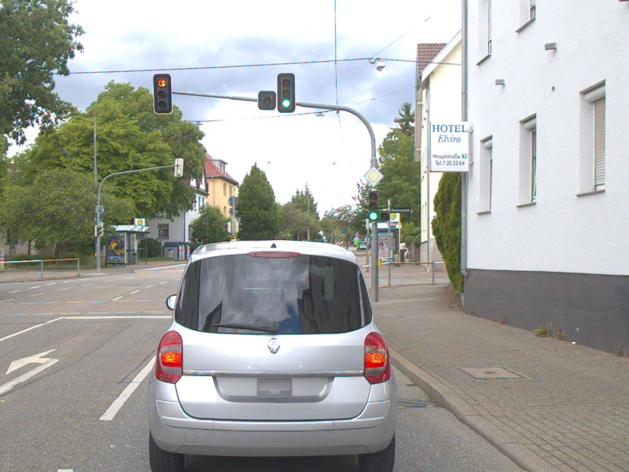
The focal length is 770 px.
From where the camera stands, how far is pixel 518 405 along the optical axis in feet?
24.0

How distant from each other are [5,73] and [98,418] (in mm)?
20809

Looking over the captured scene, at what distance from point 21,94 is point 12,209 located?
2537 centimetres

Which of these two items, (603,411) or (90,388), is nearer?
(603,411)

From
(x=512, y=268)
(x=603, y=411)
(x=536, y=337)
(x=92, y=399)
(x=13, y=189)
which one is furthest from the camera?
(x=13, y=189)

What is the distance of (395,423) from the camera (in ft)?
15.8

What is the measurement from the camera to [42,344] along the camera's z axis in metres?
12.5

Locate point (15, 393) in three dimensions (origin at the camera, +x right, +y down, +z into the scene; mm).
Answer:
(-3278, 1637, 8223)

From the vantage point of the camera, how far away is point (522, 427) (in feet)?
21.3

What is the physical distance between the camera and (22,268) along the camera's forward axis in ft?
160

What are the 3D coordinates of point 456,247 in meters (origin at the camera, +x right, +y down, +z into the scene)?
(3.19, 0.26, 17.36)

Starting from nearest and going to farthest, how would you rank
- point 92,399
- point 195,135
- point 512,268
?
point 92,399, point 512,268, point 195,135

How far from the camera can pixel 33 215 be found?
48526 mm

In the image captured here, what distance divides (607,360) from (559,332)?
237cm

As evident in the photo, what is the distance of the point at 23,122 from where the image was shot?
2906 cm

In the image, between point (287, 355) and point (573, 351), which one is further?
point (573, 351)

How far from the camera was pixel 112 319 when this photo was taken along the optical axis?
54.4 ft

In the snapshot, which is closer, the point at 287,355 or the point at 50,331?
the point at 287,355

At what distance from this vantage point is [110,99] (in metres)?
70.0

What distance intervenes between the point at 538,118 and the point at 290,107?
31.3ft

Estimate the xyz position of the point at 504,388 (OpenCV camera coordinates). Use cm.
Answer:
(197, 151, 803)

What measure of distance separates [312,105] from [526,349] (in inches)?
483

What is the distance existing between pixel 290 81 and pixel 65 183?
32.9m
